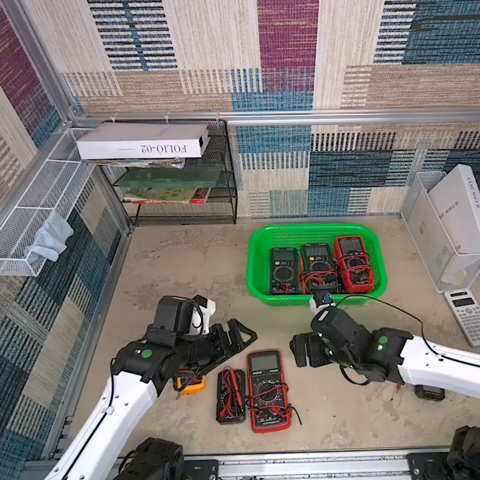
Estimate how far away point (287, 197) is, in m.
1.213
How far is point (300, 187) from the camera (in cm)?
118.3
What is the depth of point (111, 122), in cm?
92.9
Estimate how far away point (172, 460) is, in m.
0.654
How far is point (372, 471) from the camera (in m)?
0.772
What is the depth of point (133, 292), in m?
1.054
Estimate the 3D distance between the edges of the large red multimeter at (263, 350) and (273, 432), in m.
0.186
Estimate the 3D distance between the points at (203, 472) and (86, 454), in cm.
39.3
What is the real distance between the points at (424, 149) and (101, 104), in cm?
91.5
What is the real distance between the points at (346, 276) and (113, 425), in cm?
65.5
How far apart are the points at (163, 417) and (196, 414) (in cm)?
7.6
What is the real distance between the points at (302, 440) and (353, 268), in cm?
43.9
